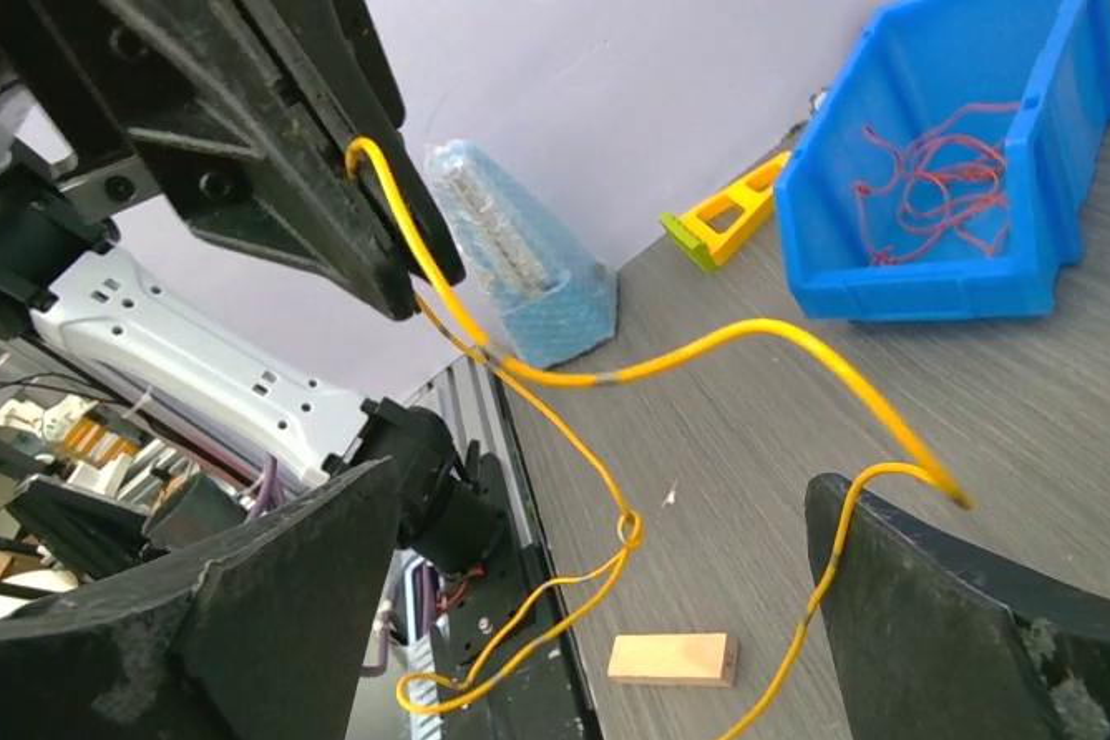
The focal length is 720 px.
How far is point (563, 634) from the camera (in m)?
0.480
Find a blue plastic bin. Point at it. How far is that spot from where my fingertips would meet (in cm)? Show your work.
Where the fingertips would meet: pixel (598, 482), depth ≈ 14.9 cm
Blue plastic bin: pixel (948, 53), depth ≈ 52.3 cm
Ahead = object depth - fingertip depth = 52.3 - 14.9 = 37.4 cm
Right of the fingertips ≈ 24.9 cm
Down from the fingertips ≈ -27.2 cm
Distance = √(ahead² + right² + down²) = √(37.4² + 24.9² + (-27.2)²) = 52.5 cm
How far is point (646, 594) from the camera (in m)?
0.456
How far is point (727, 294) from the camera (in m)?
0.612
